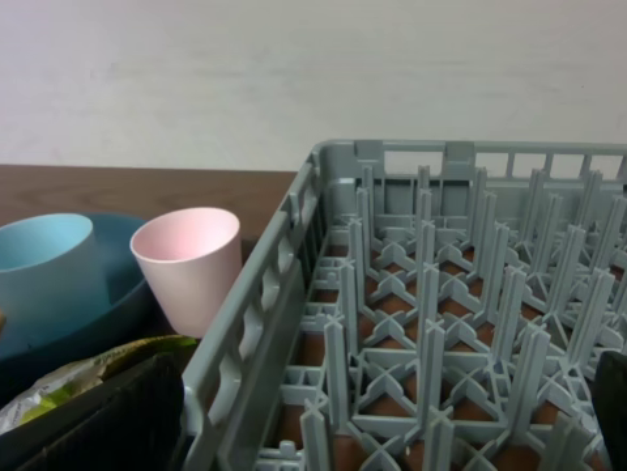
how much further forward from fingertips to the dark-blue plate at (24, 361)
Measure in centimetres.
Answer: It's 13.1 cm.
sideways offset the dark-blue plate at (24, 361) vs gripper
Measure in centimetres.
Answer: That's 22.2 cm left.
